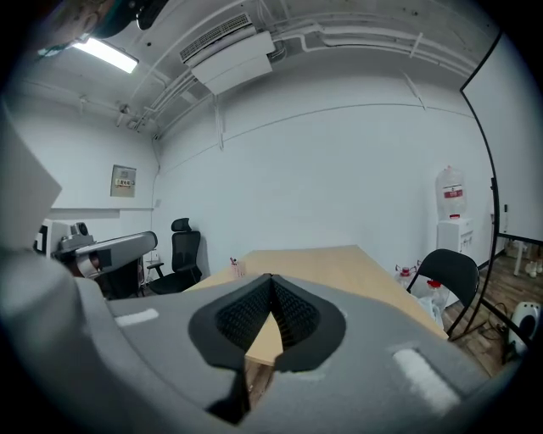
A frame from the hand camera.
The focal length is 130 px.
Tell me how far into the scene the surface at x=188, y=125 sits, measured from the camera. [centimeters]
159.9 centimeters
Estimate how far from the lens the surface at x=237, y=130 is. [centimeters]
131.9 centimeters
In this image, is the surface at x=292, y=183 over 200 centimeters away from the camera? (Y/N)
N
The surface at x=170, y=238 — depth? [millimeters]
1794 millimeters
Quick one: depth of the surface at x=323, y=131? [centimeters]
102.5 centimeters
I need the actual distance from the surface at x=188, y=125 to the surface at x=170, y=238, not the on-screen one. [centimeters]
188.4 centimeters
